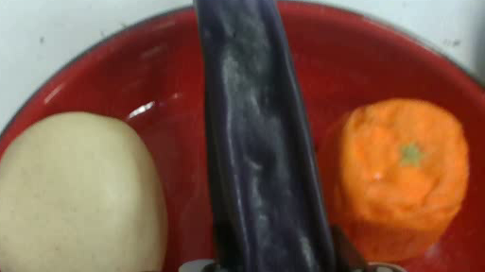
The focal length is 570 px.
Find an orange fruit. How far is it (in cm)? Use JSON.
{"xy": [394, 176], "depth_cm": 21.1}
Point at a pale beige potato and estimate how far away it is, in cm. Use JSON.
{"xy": [73, 209], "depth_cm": 20.4}
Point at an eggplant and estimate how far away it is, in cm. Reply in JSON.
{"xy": [264, 161], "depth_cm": 16.3}
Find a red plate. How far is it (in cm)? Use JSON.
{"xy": [69, 80], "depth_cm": 25.3}
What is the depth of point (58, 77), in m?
0.251
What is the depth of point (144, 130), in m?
0.280
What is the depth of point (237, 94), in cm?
16.6
